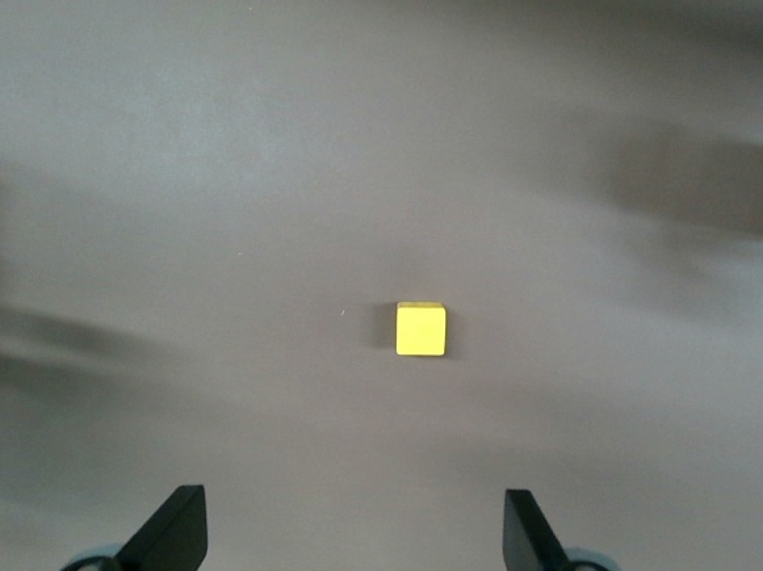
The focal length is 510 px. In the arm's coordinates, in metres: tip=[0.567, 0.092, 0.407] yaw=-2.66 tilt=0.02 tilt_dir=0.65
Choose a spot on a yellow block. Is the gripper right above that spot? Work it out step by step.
Yellow block: at (420, 328)
Going straight down, the gripper lands at: (387, 326)
Gap right in the image ≈ 0.035 m
Gap up in the image ≈ 0.004 m
Image right, in the arm's axes = (cos(yaw), sin(yaw)) = (cos(-2.66), sin(-2.66)) = (-0.886, -0.463)
Image up, in the arm's axes = (-sin(yaw), cos(yaw)) = (0.463, -0.886)
Move = gap right × image right + gap up × image up = 0.035 × (-0.886, -0.463) + 0.004 × (0.463, -0.886) = (-0.029, -0.020) m
Goal = tip + move = (0.567, 0.092) + (-0.029, -0.020) = (0.538, 0.072) m
Length of the move = √((-0.029)² + (-0.020)²) = 0.035 m
Lined up (within 0.02 m)? 0.035 ≥ 0.02, so no
